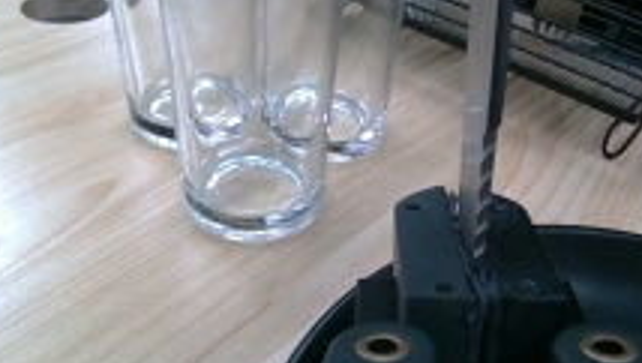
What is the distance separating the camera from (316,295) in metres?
0.240

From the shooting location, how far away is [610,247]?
21.7 cm

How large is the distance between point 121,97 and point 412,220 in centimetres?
26.4

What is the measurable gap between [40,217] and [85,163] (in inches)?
1.46

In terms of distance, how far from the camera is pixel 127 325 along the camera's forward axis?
0.226 meters

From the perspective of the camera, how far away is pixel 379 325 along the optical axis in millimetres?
79

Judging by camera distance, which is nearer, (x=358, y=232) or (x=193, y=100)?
(x=193, y=100)

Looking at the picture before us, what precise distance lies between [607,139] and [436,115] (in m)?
0.090

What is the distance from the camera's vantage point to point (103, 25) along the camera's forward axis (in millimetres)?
400

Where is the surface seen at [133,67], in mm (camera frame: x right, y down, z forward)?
(-78, -48, 288)

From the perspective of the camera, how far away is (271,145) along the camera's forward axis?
0.233 meters

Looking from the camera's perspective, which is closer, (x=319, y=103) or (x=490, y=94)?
(x=490, y=94)

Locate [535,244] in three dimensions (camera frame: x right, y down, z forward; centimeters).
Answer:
(3.1, 0.9, 9.1)

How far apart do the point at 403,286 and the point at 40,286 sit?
18.9cm

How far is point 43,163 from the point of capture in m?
0.293

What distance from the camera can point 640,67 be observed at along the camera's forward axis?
13.97 inches

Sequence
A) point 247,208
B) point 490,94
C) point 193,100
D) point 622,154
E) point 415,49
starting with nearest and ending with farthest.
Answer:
1. point 490,94
2. point 193,100
3. point 247,208
4. point 622,154
5. point 415,49

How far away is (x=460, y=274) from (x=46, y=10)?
387 mm

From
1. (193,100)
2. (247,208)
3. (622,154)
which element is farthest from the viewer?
(622,154)

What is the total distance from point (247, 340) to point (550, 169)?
177mm

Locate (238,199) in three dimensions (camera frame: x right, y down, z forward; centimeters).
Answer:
(-3.0, 0.7, 25.0)

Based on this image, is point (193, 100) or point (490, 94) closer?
point (490, 94)

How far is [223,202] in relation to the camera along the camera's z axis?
0.828 ft
